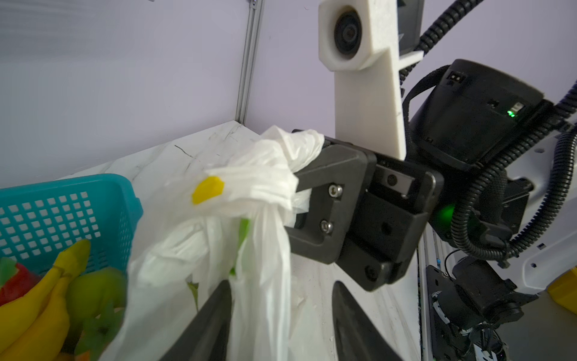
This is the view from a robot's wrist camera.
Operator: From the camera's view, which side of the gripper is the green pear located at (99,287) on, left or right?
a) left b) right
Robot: a
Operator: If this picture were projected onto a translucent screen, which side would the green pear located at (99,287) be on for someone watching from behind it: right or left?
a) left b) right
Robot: b
